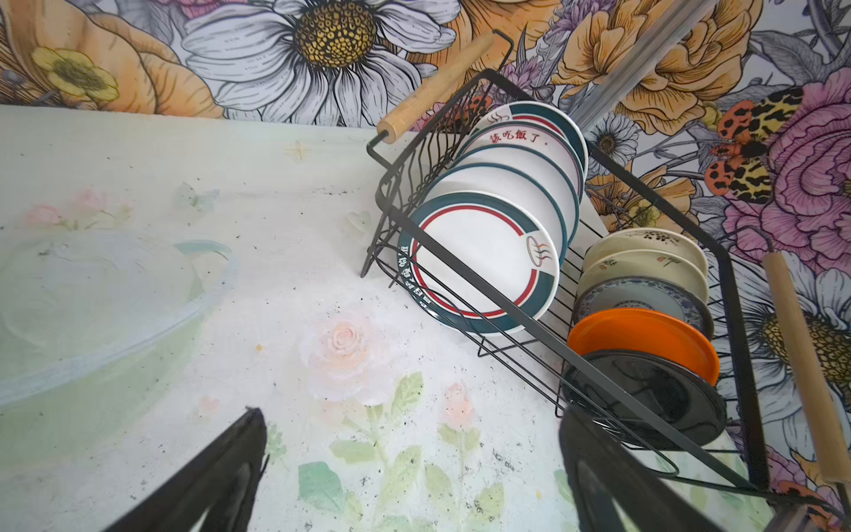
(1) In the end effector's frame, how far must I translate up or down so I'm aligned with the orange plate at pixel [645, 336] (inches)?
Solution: down 5.9 inches
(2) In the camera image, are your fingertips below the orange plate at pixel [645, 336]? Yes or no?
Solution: yes
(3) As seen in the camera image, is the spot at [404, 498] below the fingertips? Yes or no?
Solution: yes
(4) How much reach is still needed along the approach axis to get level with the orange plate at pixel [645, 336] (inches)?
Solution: 8.3 inches
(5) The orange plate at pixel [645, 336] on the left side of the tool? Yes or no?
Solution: no
